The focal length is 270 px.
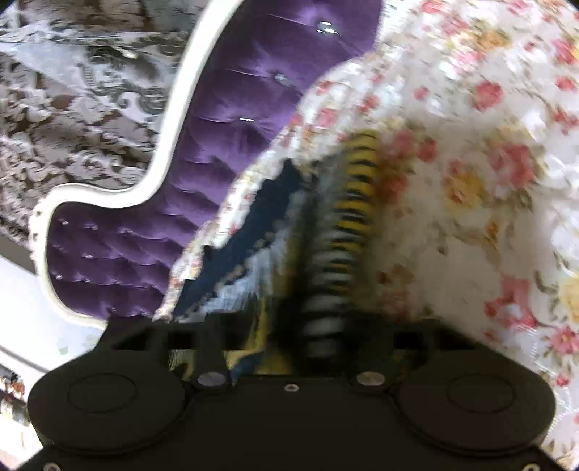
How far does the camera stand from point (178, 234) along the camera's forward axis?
0.609 metres

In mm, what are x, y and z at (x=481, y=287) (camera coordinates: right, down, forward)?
(78, 21, 91)

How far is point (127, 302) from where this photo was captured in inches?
27.95

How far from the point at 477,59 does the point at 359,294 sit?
0.572 ft

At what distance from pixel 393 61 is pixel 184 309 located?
40.2 cm

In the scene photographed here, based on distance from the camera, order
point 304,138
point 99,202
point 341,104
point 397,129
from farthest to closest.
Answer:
point 99,202 → point 304,138 → point 341,104 → point 397,129

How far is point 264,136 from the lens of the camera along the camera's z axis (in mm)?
390

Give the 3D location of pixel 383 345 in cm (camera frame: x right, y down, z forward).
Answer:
(2.6, 3.1, 7.0)

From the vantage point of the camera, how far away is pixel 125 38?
22.7 cm

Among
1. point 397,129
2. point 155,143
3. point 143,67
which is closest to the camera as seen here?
point 397,129

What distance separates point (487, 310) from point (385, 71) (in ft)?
0.721

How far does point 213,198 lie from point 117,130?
10.24 inches

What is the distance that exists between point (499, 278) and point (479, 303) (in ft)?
0.044

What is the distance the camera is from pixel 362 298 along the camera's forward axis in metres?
0.146

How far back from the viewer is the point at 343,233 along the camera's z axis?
125mm

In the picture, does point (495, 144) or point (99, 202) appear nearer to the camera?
point (495, 144)

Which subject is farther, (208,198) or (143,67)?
(208,198)

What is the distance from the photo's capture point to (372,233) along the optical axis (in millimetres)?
157

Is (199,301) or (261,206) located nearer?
(261,206)

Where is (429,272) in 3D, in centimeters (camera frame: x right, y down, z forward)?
(6.5, 1.6, 11.5)

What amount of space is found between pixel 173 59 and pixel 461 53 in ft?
1.273

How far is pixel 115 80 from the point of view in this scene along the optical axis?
0.322 meters

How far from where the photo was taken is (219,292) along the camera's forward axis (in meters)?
0.271
